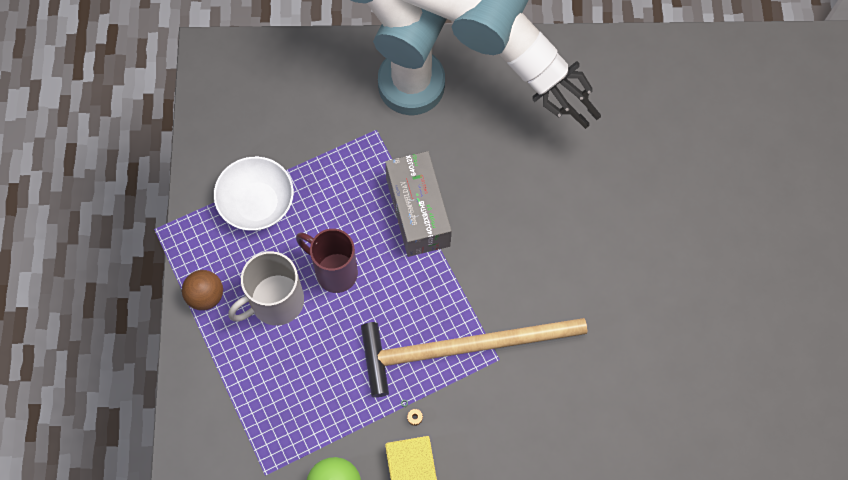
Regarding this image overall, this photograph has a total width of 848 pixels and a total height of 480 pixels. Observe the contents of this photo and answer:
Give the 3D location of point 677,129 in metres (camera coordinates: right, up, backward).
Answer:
(0.416, 0.181, -1.847)

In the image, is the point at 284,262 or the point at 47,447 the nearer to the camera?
the point at 284,262

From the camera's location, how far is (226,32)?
6.227 feet

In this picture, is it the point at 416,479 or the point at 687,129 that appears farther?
the point at 687,129

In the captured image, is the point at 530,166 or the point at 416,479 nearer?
the point at 416,479

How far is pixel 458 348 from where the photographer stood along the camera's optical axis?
1.693 m

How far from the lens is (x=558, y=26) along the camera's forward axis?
6.263 ft

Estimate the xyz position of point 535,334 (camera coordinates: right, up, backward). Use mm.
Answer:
(168, -143, -1701)

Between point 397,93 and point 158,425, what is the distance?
2.100 feet

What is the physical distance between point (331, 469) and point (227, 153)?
0.554 m

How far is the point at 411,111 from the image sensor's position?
6.012 feet

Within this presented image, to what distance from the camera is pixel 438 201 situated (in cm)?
172.1

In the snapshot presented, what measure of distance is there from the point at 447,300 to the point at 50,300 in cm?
128.0

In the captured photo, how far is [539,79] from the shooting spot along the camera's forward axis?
1657mm

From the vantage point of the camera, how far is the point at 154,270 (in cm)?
266.8

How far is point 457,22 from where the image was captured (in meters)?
1.610

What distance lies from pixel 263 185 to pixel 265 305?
10.02 inches
